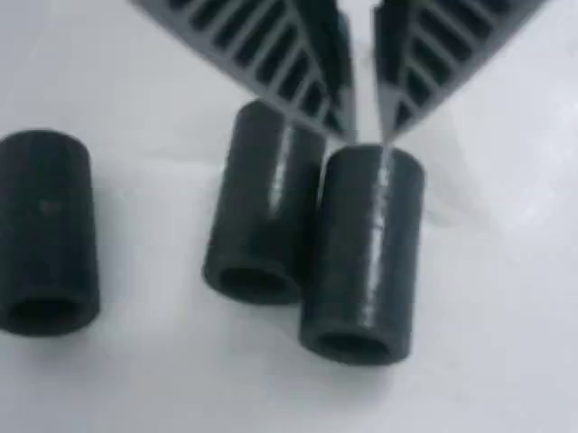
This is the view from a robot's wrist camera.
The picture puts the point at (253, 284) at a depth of 189 mm.
